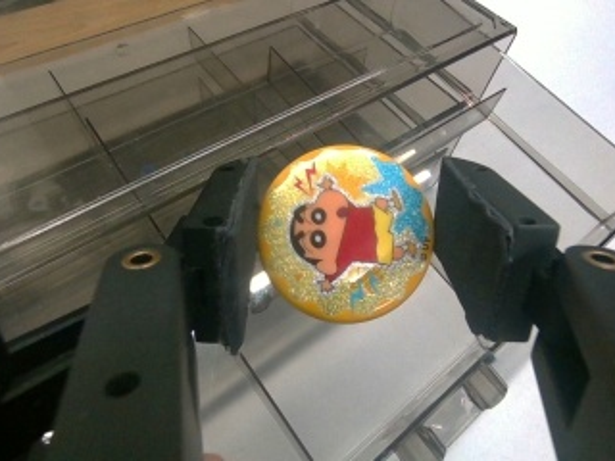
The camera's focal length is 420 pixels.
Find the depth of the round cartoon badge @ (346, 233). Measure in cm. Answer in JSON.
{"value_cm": 10.1}
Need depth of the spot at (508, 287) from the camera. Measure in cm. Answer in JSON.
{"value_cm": 8.1}
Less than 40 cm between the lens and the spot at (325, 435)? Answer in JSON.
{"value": true}
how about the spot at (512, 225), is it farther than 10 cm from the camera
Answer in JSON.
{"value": false}
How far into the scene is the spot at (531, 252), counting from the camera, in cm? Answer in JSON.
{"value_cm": 7.8}
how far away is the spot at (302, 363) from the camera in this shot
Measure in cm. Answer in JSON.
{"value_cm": 18.9}
